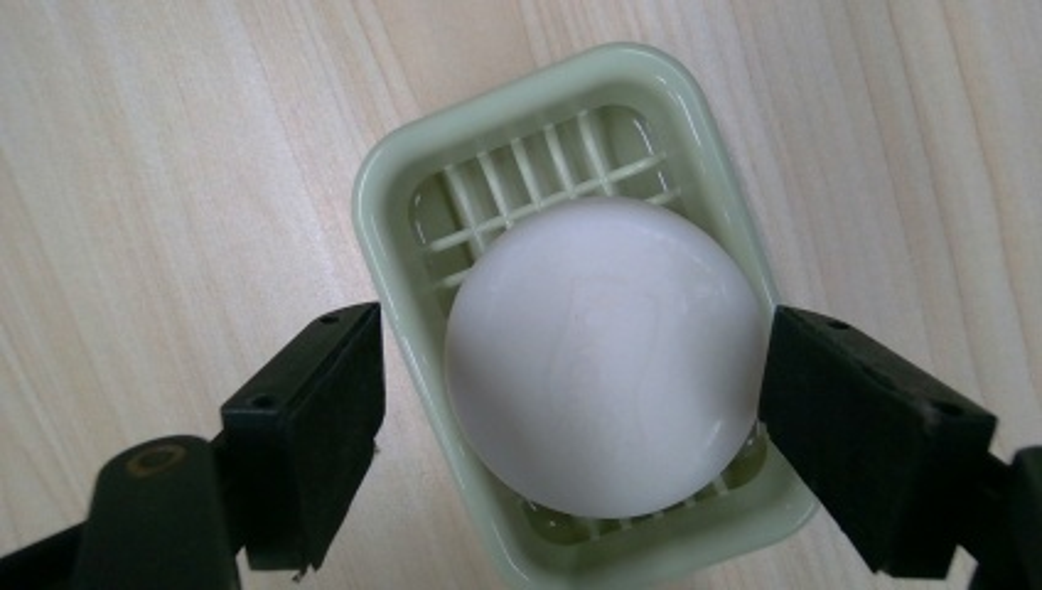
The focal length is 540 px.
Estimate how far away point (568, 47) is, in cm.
14.8
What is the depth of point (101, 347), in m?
0.162
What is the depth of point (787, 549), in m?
0.158
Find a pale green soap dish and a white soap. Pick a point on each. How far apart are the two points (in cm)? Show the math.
Pale green soap dish: at (391, 247), depth: about 12.3 cm
White soap: at (600, 369), depth: about 10.1 cm
Offset across the image: about 5.1 cm
Depth offset = 12.3 - 10.1 = 2.2 cm
Distance = sqrt(offset across the image^2 + depth offset^2) = sqrt(5.1^2 + 2.2^2) = 5.6 cm
